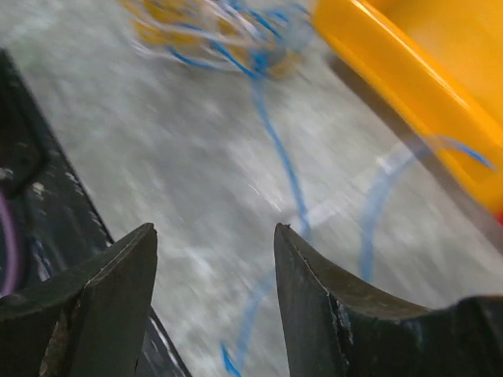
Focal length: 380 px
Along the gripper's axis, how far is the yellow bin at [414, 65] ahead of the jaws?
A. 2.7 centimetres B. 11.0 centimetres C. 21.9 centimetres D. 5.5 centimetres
D
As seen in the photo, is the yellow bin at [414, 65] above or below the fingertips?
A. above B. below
A
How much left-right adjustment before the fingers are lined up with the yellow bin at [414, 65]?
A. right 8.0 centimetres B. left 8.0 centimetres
A
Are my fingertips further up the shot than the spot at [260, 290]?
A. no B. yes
B
